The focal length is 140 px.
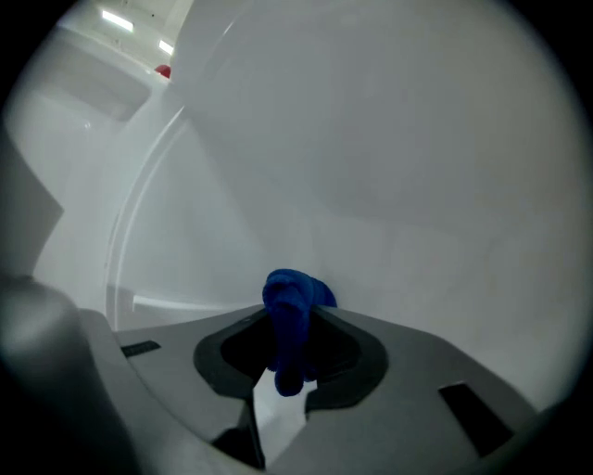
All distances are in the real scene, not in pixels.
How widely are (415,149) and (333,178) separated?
94 millimetres

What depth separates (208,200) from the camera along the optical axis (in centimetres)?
10.1

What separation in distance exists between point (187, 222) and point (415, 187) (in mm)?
200

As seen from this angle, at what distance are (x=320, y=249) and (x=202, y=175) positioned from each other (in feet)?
0.425

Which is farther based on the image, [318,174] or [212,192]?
[318,174]

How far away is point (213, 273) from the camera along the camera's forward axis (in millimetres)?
105

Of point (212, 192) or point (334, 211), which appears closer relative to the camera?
point (212, 192)

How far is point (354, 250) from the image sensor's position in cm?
12.7

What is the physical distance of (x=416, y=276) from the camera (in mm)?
91

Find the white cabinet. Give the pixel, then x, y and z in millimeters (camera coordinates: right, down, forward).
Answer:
(389,158), at (93, -78, 115)

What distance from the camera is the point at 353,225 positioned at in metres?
0.133

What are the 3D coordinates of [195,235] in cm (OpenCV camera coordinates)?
(-7.9, 0.0, 9.6)

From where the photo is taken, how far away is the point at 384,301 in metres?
0.100

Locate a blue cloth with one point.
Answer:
(295,291)

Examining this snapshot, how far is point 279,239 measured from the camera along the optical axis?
0.480ft

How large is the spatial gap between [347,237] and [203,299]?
0.470 ft

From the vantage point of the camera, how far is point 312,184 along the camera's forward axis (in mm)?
142

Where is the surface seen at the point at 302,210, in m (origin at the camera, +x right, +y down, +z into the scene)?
(0.006, -0.028, 0.152)
